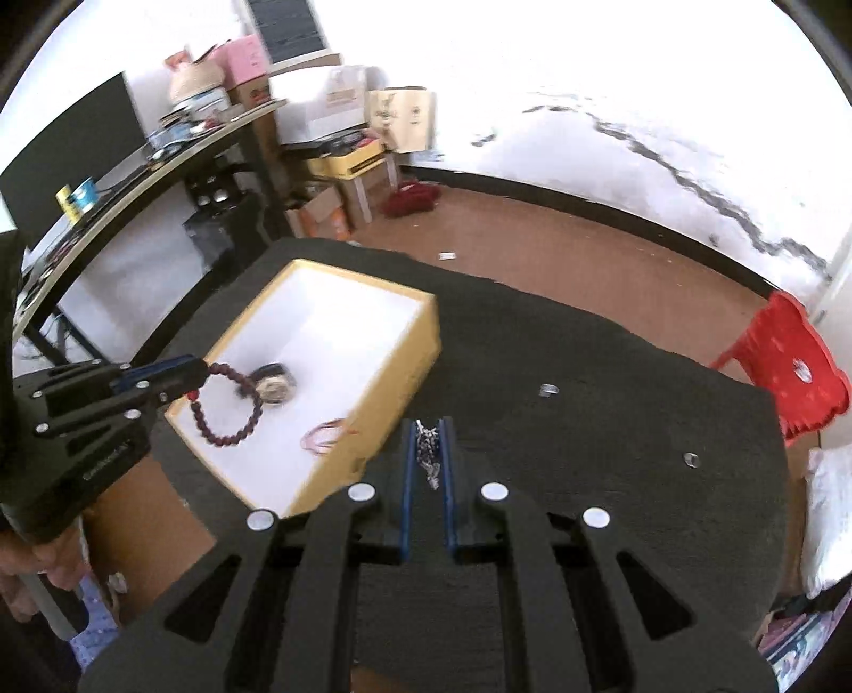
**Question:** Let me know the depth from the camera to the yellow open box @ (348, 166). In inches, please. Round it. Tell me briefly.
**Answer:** About 47 inches.

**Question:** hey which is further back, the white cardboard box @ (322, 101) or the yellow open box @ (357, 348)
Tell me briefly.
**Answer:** I'd go with the white cardboard box.

